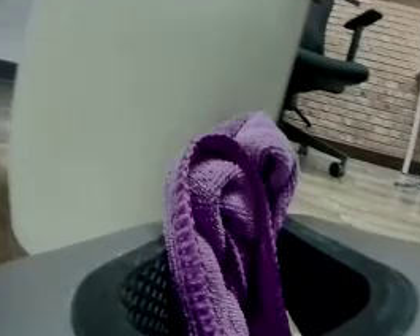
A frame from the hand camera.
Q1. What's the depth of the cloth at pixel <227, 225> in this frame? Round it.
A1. It's 0.09 meters away.

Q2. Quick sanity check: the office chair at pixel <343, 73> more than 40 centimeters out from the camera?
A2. Yes

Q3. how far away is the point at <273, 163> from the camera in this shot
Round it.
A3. The camera is 0.10 meters from the point at <273, 163>.

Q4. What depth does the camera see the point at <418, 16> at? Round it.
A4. It's roughly 1.16 meters from the lens.

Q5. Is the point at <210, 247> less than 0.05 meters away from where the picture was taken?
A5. No

